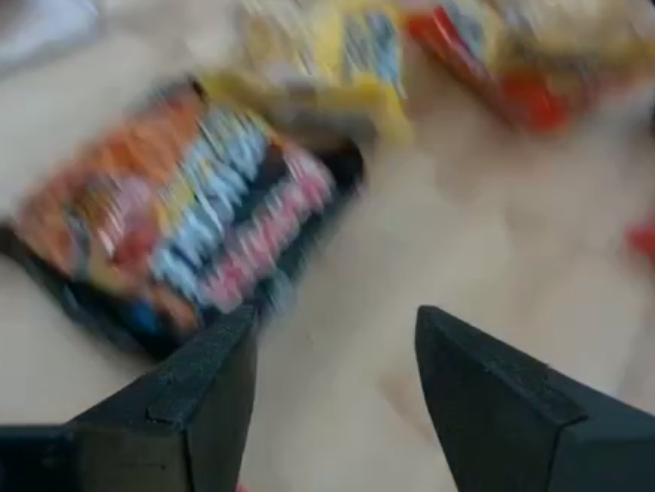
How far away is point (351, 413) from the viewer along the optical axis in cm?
20.1

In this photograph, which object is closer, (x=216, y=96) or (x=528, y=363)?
(x=528, y=363)

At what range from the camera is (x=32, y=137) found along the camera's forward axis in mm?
235

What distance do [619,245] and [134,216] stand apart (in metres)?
0.27

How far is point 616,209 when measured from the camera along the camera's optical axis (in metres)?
0.32

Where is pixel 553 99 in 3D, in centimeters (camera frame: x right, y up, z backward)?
(14.2, 9.2, -31.4)

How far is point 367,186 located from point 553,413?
218mm

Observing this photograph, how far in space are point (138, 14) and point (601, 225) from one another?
32.2cm

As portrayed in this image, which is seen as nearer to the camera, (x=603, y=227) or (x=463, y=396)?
(x=463, y=396)

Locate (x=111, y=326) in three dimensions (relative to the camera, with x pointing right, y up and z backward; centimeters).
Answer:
(-8.0, -3.0, -17.5)

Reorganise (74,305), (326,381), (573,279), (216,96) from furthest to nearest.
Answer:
1. (573,279)
2. (216,96)
3. (326,381)
4. (74,305)

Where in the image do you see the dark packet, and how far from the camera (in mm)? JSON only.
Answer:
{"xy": [177, 213], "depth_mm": 195}

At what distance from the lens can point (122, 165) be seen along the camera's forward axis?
0.20 metres

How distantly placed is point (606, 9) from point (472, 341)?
312mm

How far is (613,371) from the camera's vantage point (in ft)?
0.81

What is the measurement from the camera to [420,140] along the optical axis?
0.31 m

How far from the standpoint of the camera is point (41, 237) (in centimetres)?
17.8

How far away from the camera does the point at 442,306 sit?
0.794 ft
